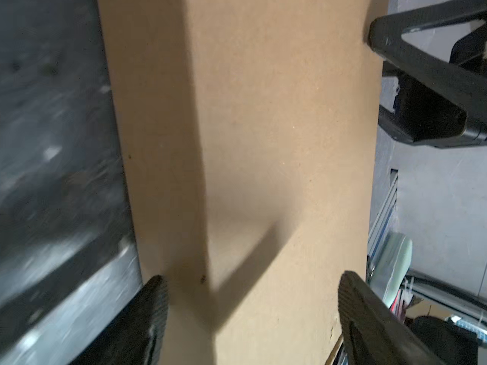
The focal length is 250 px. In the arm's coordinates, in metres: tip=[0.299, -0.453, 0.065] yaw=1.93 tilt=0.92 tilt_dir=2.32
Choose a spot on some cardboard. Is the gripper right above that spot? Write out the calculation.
Cardboard: pixel (238, 16)
Where the gripper would land: (249, 290)
Offset right in the picture ≈ -0.010 m
Offset up in the picture ≈ 0.087 m
Picture right, in the arm's axes = (cos(yaw), sin(yaw)) = (cos(1.93), sin(1.93)) = (-0.352, 0.936)
Picture up, in the arm's axes = (-sin(yaw), cos(yaw)) = (-0.936, -0.352)
Move = offset right · picture right + offset up · picture up = -0.010 · (-0.352, 0.936) + 0.087 · (-0.936, -0.352) = (-0.078, -0.040) m
Target = tip + move = (0.299, -0.453) + (-0.078, -0.040) = (0.221, -0.493) m
Length of the move = √((-0.078)² + (-0.040)²) = 0.088 m
Lined up (within 0.02 m)? 0.088 ≥ 0.02, so no
